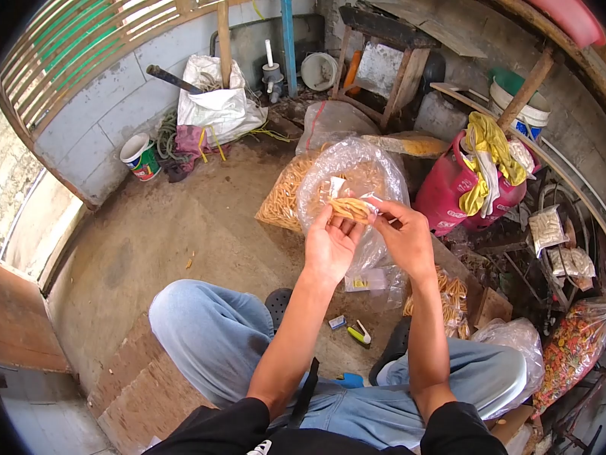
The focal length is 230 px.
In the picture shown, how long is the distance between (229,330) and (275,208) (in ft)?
1.674

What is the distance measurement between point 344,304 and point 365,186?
39.8cm

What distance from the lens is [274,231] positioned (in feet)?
2.830

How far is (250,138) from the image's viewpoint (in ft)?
3.529

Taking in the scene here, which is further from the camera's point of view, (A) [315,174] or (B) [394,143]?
(B) [394,143]

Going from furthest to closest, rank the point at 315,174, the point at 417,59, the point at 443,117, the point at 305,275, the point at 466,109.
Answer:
1. the point at 443,117
2. the point at 466,109
3. the point at 417,59
4. the point at 315,174
5. the point at 305,275

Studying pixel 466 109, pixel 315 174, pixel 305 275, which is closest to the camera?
pixel 305 275

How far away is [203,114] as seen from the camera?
91.0cm

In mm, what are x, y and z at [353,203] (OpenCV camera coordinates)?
(80, -38, 360)

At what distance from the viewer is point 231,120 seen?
37.66 inches

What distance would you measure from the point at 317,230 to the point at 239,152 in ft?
2.777

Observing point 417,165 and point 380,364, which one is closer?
point 380,364

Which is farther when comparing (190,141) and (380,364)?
(190,141)

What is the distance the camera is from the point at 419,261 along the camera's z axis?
28.3 cm

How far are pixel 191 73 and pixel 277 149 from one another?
0.554 meters

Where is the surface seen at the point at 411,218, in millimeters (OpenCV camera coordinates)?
(148, -14, 295)

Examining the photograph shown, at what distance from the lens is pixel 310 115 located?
2.950 feet

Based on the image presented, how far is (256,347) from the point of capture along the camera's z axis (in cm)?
36.4

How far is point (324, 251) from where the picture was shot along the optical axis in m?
0.331

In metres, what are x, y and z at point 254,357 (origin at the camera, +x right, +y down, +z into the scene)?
(-0.087, 0.227, 0.357)

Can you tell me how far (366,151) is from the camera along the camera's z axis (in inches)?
24.44

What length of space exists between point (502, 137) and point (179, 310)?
2.866 feet

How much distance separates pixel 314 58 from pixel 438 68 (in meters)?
0.768
